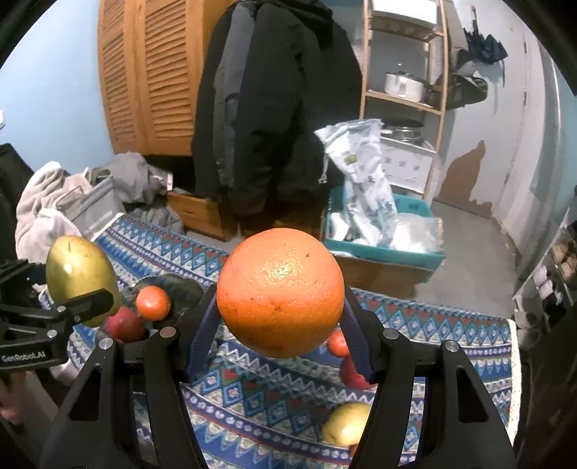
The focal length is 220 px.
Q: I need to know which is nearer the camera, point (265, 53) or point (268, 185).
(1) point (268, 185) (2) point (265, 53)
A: 2
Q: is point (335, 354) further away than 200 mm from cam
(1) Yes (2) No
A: 1
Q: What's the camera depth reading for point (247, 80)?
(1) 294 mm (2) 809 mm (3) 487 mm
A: 3
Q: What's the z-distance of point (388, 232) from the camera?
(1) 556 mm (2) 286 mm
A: 1
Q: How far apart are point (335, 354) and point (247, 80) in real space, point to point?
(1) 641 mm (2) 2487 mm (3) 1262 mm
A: 1
